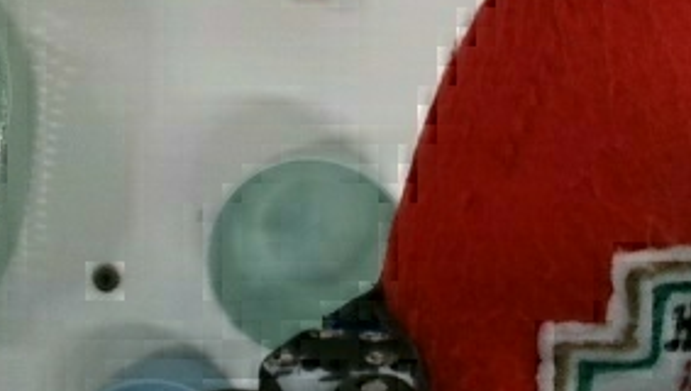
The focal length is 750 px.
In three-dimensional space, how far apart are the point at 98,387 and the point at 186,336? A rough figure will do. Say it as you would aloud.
Sixty-three millimetres.
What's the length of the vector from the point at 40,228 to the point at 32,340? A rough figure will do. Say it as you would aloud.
Seventy millimetres.
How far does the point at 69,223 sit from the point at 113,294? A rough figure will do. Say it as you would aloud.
Fifty-two millimetres.
